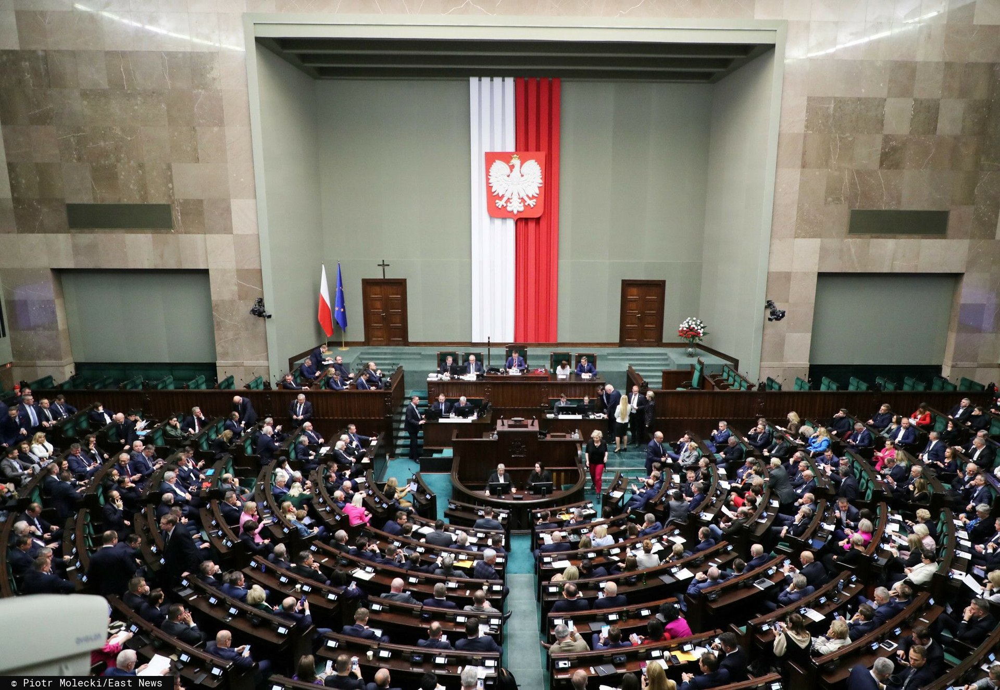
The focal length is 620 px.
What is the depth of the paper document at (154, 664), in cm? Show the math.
Endpoints: (136, 669), (170, 669)
Physical span ≈ 28.5 cm
Apparent span = 170 - 136 = 34 px
Distance from the camera = focal length * physical span / apparent span = 620 * 28.5 / 34 = 519.7 cm
